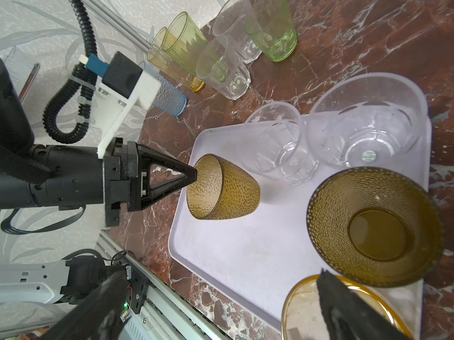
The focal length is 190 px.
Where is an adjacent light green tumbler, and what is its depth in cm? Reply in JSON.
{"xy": [269, 27], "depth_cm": 30.9}
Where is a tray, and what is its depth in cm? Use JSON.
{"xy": [252, 254], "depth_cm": 29.0}
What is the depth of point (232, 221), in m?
0.332
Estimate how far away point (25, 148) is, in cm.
15.0
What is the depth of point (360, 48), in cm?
27.2
